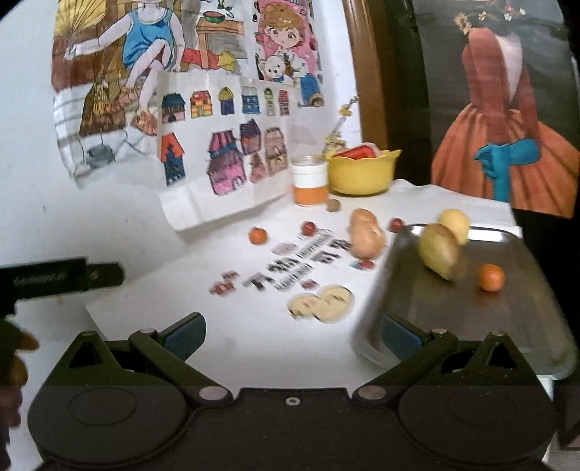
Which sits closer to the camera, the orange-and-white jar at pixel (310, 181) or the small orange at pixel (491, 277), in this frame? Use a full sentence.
Comparing the orange-and-white jar at pixel (310, 181) with the small orange at pixel (491, 277), the nearer to the camera is the small orange.
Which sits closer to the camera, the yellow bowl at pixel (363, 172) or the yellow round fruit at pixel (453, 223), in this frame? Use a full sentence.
Comparing the yellow bowl at pixel (363, 172) with the yellow round fruit at pixel (453, 223), the nearer to the camera is the yellow round fruit.
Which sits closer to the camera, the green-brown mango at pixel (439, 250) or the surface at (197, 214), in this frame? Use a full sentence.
Comparing the green-brown mango at pixel (439, 250) with the surface at (197, 214), the nearer to the camera is the green-brown mango at pixel (439, 250).
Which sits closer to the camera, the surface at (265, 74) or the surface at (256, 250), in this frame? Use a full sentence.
Comparing the surface at (265, 74) with the surface at (256, 250), the nearer to the camera is the surface at (256, 250).
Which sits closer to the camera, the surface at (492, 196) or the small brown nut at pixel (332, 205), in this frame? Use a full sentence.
Comparing the surface at (492, 196) with the small brown nut at pixel (332, 205), the nearer to the camera is the small brown nut at pixel (332, 205).
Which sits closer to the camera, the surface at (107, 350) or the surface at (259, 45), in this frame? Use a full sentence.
Comparing the surface at (107, 350) with the surface at (259, 45), the nearer to the camera is the surface at (107, 350).
